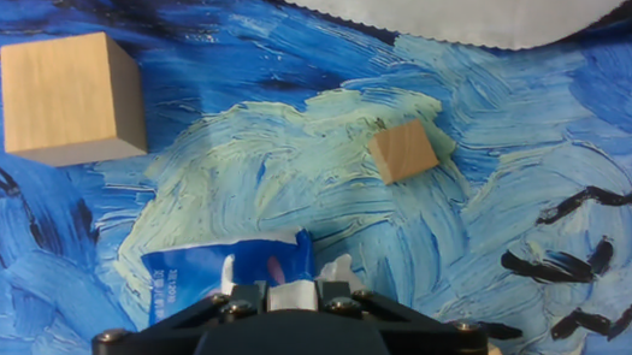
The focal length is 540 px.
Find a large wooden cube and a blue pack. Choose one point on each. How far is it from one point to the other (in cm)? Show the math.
Large wooden cube: at (72, 101), depth ≈ 29.0 cm
Blue pack: at (267, 258), depth ≈ 29.3 cm
Difference in the image plane ≈ 13.3 cm
Depth difference = 29.3 − 29.0 = 0.3 cm
Total distance = √(difference in the image plane² + depth difference²) = √(13.3² + 0.3²) = 13.3 cm
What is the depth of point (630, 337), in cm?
32.5
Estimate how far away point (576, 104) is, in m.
0.351
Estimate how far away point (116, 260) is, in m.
0.328
